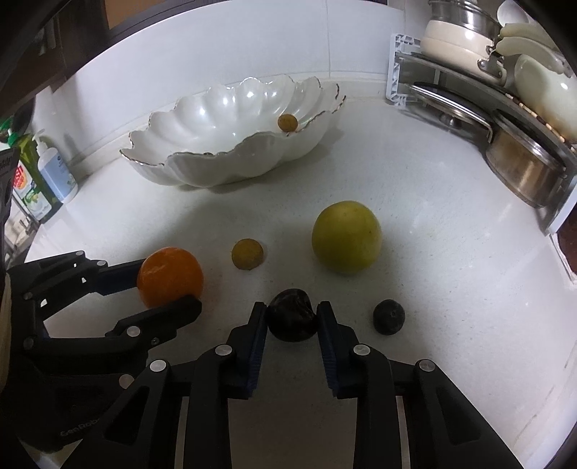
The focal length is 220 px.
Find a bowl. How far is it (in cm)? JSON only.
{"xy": [221, 135], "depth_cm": 29.5}
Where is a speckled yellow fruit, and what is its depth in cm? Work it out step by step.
Location: (347, 236)
Edge pixels: (330, 205), (362, 269)
Apparent span = sqrt((362 - 330)^2 + (269 - 205)^2) = 72 px
True span ≈ 4.5 cm
Distance from the camera = focal length * true span / apparent span = 220 * 4.5 / 72 = 13.8 cm
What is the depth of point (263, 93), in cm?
30.7
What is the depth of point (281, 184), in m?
0.218
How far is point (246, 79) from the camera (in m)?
0.306
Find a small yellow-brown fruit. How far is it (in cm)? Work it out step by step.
Location: (247, 251)
Edge pixels: (231, 254), (263, 254)
Apparent span = 263 - 231 = 32 px
True span ≈ 2.3 cm
Distance from the camera = focal length * true span / apparent span = 220 * 2.3 / 32 = 15.8 cm
